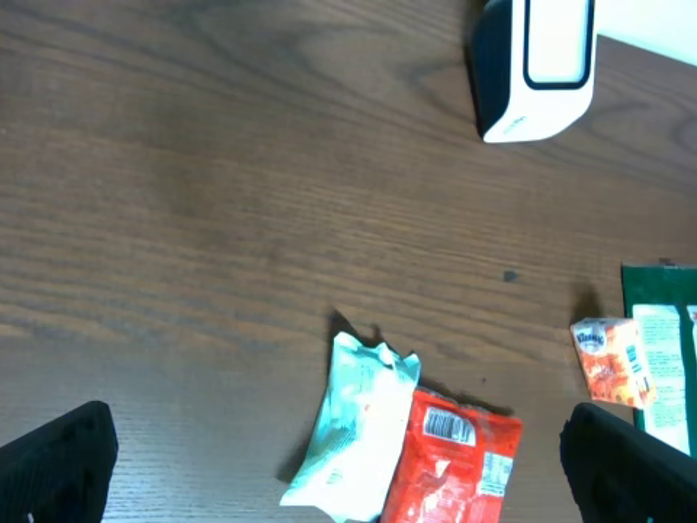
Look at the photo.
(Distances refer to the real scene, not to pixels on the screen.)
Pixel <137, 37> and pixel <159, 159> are 9.6 cm apart.
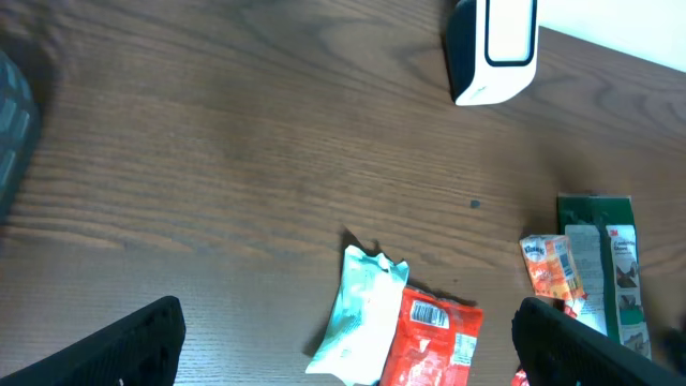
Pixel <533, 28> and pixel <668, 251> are 42.2 cm apart.
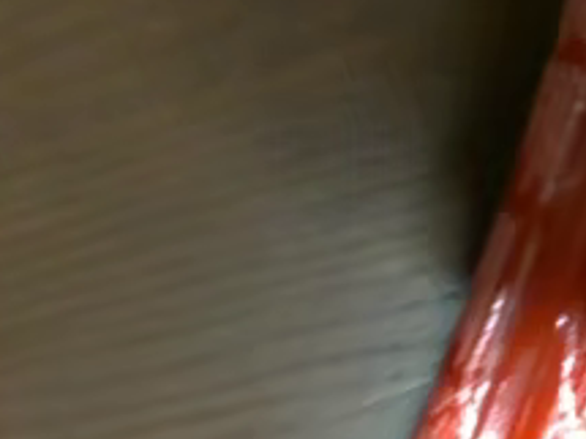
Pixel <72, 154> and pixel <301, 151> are 4.2 cm apart.
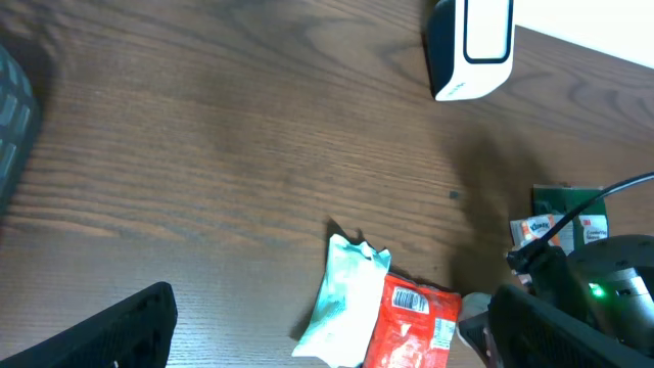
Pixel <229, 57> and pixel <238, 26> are 4.0 cm apart.
